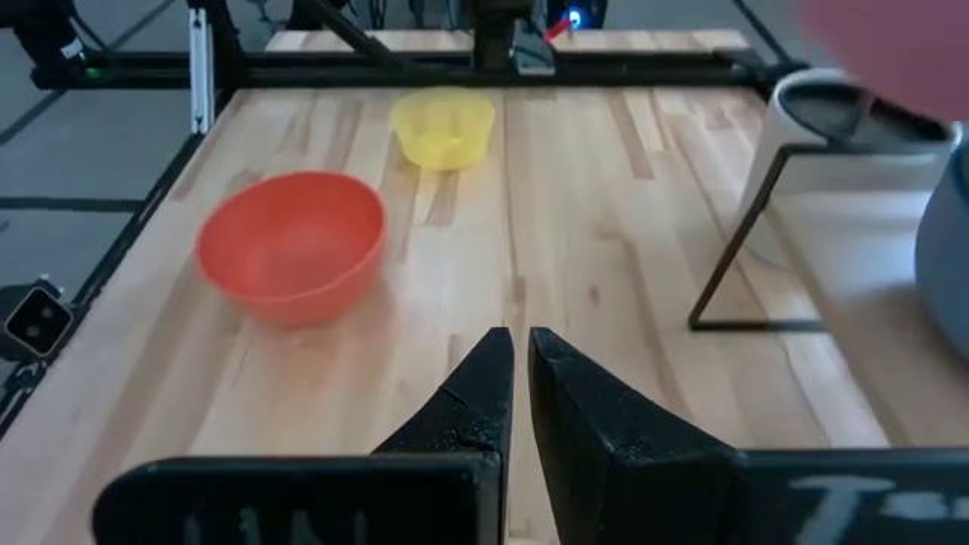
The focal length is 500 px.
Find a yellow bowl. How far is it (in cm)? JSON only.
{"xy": [442, 118], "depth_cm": 60.8}
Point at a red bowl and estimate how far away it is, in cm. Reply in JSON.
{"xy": [291, 236], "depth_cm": 45.5}
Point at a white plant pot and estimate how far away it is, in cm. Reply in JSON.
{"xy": [839, 173], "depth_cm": 29.0}
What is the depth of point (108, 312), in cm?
42.6
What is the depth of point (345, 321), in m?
0.420
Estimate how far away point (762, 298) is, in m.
0.435
